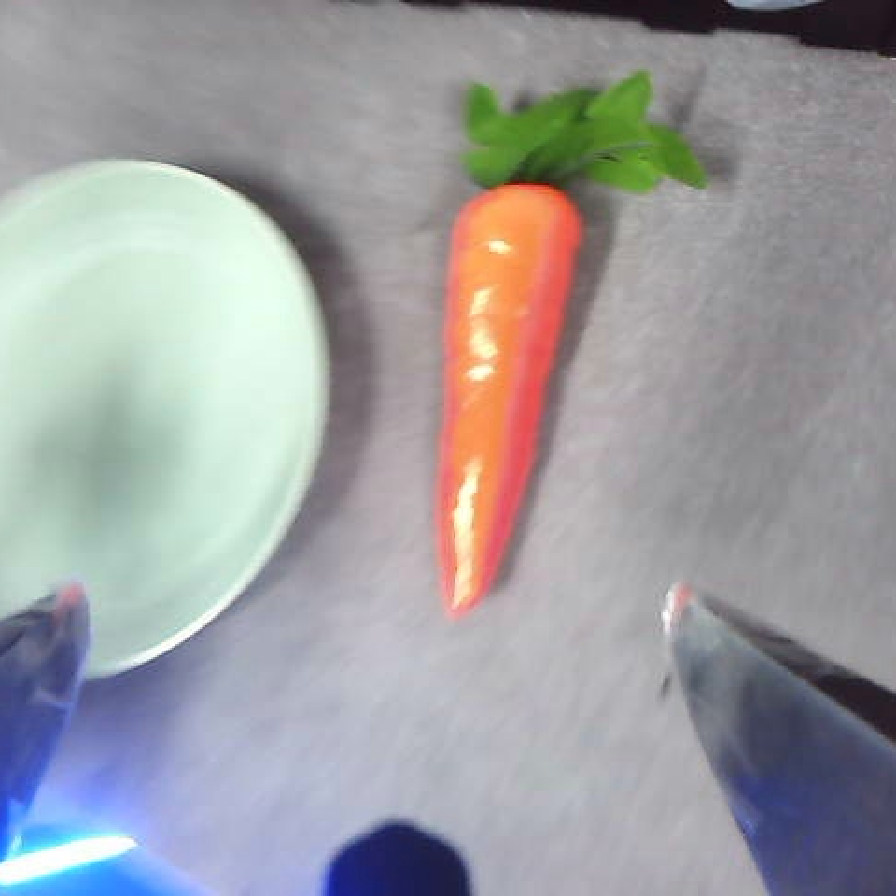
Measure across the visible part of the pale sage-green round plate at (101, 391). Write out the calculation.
True size ≈ 16.9 cm
Opposite edges: (58, 580), (156, 164)
Size in pixels = √((156 - 58)² + (580 - 164)²) = 427 px
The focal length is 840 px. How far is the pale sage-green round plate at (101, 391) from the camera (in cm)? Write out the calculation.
Distance from the camera = focal length × true size / size in pixels = 840 × 16.9 / 427 = 33.2 cm
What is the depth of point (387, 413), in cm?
31.0
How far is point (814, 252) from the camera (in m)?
0.27
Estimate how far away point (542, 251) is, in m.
0.27
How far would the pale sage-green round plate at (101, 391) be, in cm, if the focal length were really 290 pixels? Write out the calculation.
Distance from the camera = focal length × true size / size in pixels = 290 × 16.9 / 427 = 11.5 cm
